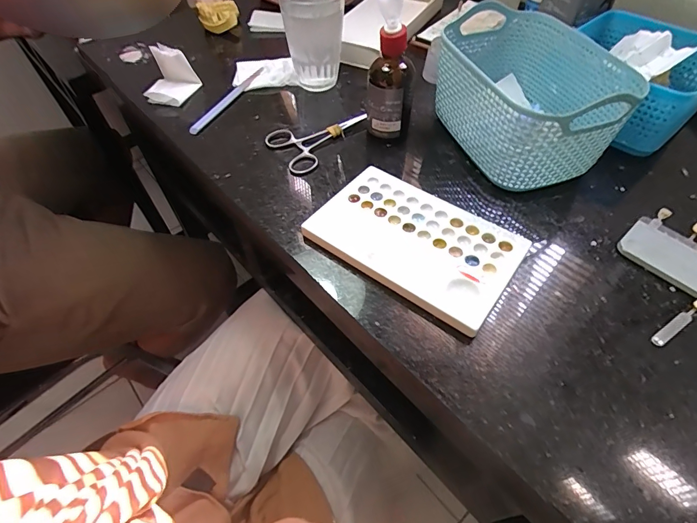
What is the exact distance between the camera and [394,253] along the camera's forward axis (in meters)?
0.294

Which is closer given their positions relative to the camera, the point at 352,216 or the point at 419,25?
the point at 352,216

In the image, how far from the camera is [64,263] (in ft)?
1.807

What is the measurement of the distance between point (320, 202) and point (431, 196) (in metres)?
0.095

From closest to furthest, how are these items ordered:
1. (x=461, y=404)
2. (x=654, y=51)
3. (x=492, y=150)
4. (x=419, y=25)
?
(x=461, y=404) < (x=492, y=150) < (x=654, y=51) < (x=419, y=25)

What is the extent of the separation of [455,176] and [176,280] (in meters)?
0.451

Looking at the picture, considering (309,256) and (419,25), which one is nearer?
(309,256)

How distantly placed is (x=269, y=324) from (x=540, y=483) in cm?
30.7

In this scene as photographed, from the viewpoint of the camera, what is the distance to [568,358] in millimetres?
252

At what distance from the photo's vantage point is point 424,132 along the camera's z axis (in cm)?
41.2

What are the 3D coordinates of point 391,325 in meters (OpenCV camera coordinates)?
(0.030, 0.044, 0.267)

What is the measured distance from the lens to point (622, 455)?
0.216 meters

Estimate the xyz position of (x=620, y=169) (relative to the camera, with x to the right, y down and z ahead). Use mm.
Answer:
(255, -86, 363)

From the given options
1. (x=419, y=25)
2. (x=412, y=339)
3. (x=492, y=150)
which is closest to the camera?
(x=412, y=339)

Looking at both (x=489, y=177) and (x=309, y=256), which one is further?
(x=489, y=177)

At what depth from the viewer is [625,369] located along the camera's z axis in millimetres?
247

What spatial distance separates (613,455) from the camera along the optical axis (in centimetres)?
21.7

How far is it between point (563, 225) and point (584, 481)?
7.59 inches

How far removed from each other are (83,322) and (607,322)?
65.0cm

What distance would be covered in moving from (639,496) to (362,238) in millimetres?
224

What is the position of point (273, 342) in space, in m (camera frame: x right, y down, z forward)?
(-0.084, 0.090, 0.430)

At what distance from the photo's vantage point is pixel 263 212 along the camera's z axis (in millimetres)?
336

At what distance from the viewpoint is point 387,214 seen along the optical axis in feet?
1.044
